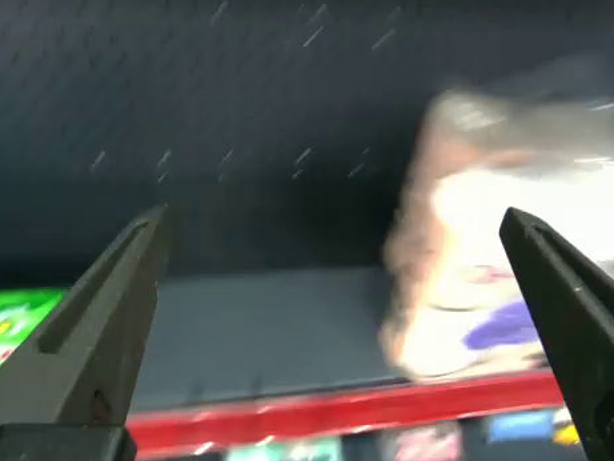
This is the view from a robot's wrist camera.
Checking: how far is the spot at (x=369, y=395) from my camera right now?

~38.0 cm

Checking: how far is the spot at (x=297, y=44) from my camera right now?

~46.2 cm

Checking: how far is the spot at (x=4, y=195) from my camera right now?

~50.4 cm

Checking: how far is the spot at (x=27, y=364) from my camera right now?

~7.7 cm

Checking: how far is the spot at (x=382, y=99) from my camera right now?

~51.4 cm

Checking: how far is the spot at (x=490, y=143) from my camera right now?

~31.8 cm

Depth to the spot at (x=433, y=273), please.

~30.7 cm

